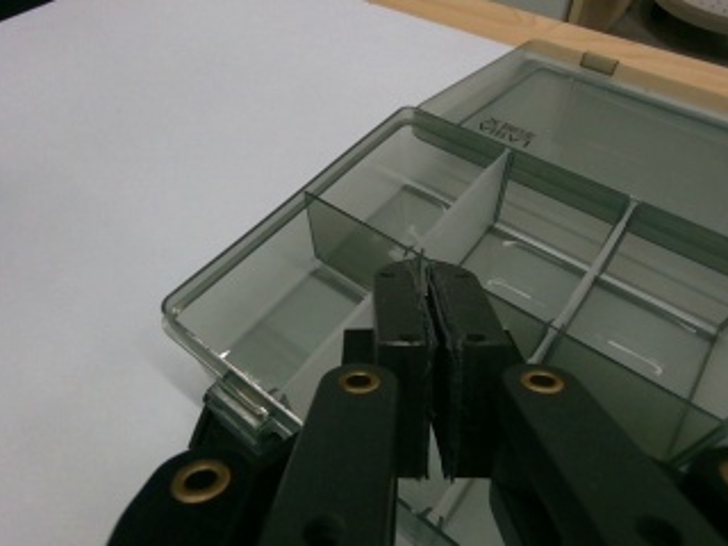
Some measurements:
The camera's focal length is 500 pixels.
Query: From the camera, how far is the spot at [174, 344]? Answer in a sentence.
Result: The estimated depth of the spot at [174, 344] from the camera is 188 mm.
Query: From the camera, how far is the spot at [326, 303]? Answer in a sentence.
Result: The estimated depth of the spot at [326, 303] from the camera is 194 mm.
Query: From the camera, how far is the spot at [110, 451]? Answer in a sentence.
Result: The estimated depth of the spot at [110, 451] from the camera is 163 mm.
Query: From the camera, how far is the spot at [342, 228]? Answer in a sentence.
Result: The estimated depth of the spot at [342, 228] from the camera is 174 mm.
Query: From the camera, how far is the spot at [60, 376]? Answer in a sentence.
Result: The estimated depth of the spot at [60, 376] from the camera is 181 mm.
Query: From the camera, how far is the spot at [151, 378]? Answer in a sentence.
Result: The estimated depth of the spot at [151, 378] from the camera is 179 mm.
